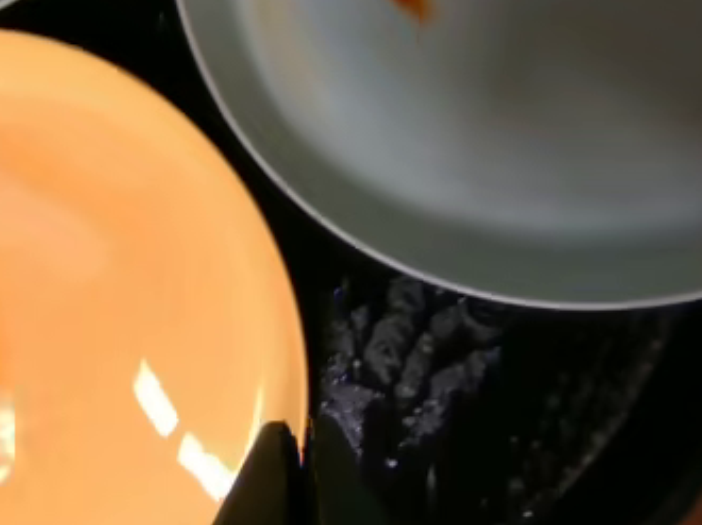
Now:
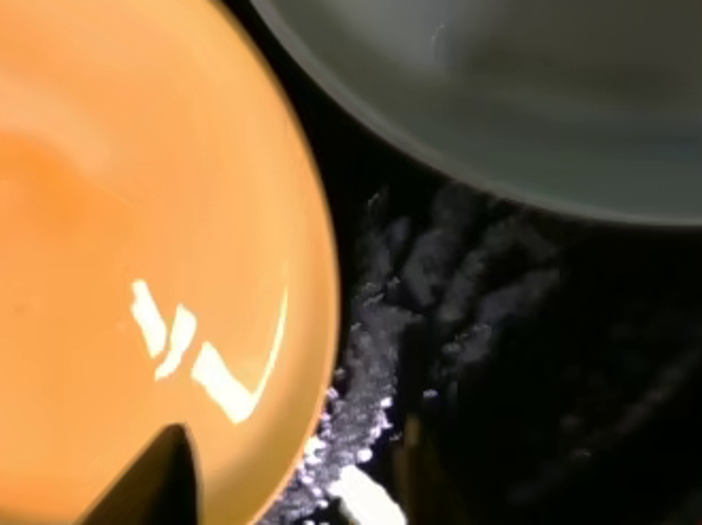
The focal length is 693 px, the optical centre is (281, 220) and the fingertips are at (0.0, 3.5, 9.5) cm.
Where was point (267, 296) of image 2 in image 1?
[245, 383]
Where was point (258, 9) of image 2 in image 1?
[238, 138]
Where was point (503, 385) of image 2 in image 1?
[458, 455]
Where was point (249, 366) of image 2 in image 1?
[230, 450]
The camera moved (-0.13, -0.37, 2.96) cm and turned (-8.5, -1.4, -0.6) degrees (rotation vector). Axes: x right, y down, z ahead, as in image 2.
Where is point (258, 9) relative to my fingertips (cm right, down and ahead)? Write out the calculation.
Match in image 1: (238, 138)
Lens distortion: small
Corrected for the turn = (238, 138) rotated by (8.5, 1.4, 0.6) degrees = (255, 31)
Parallax in y = 31 - 9 = 22 px
Pixels from centre = 31 - 220 = -189 px
Depth = (focal length * move down - pixels from centre * move ahead) / parallax = (693 * (-0.37) - (-189) * 2.96) / 22 = (-256.41 - (-559.44)) / 22 = 303.03 / 22 = 13.8 cm
Right of the camera = (x - centre x) * depth / focal length = (258 - 281) * 13.8 / 693 = -0.5 cm
Down from the camera = (y - centre y) * depth / focal length = (9 - 220) * 13.8 / 693 = -4.2 cm
Offset = (right, down, depth) - fingertips = (-0.5, -4.2, 13.8) - (0.0, 3.5, 9.5) = (-0.5, -7.7, 4.3) cm
Between the fingers? no
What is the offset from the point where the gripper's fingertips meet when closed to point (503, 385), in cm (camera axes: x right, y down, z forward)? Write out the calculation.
Match in image 1: (458, 455)
Lens distortion: small
Corrected for the turn = (458, 455) rotated by (8.5, 1.4, 0.6) degrees = (467, 348)
Parallax in y = 348 - 385 = -37 px
Pixels from centre = 348 - 220 = 128 px
Depth = (focal length * move down - pixels from centre * move ahead) / parallax = (693 * (-0.37) - 128 * 2.96) / (-37) = (-256.41 - 378.88) / (-37) = -635.29 / (-37) = 17.2 cm
Right of the camera = (x - centre x) * depth / focal length = (503 - 281) * 17.2 / 693 = 5.5 cm
Down from the camera = (y - centre y) * depth / focal length = (385 - 220) * 17.2 / 693 = 4.1 cm
Offset = (right, down, depth) - fingertips = (5.5, 4.1, 17.2) - (0.0, 3.5, 9.5) = (5.5, 0.6, 7.7) cm
Between the fingers? no
